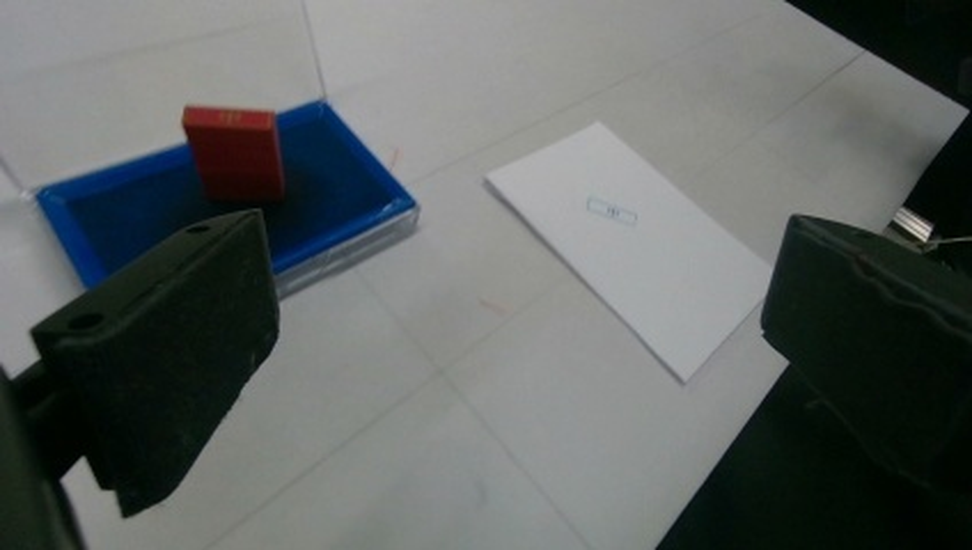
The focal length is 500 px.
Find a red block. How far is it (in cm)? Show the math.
Location: (234, 154)
Endpoints: (193, 154), (280, 154)
Span in pixels = 280 - 193 = 87 px
Physical span ~ 3.3 cm
Depth = focal length * physical span / span in pixels = 500 * 3.3 / 87 = 19.0 cm
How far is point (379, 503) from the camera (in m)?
0.180
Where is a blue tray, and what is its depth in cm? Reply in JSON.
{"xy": [347, 200], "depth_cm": 23.4}
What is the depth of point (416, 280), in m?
0.235
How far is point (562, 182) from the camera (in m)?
0.292
